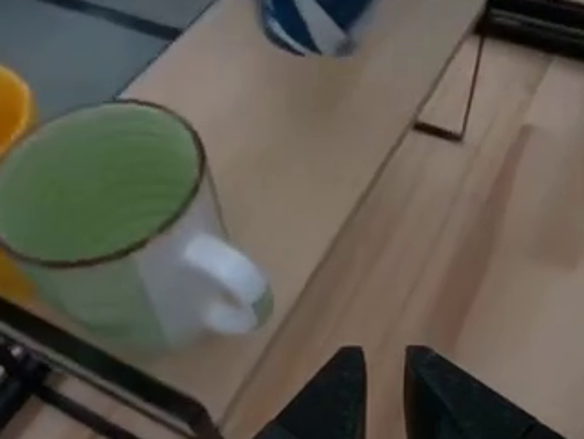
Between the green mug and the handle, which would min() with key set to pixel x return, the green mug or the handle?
the green mug

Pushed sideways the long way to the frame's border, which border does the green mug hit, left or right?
right

